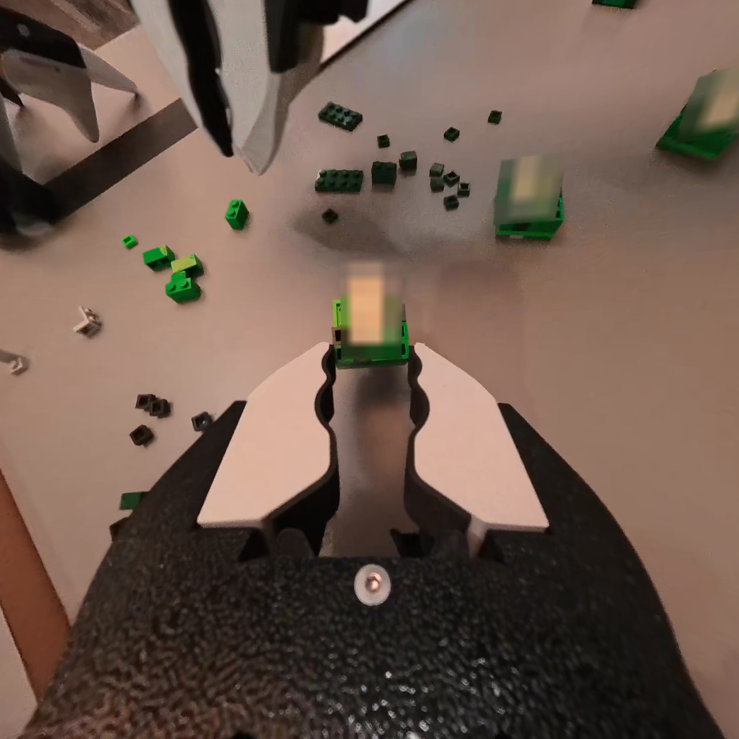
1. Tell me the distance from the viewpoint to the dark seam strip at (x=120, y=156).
It's roughly 25.1 centimetres from the lens.
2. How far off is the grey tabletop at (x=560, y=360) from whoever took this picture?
The grey tabletop at (x=560, y=360) sits about 16.2 centimetres away.
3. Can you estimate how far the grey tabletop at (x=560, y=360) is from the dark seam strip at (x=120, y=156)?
Estimated: 35.7 centimetres.
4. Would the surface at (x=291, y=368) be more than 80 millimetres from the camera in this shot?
Yes.
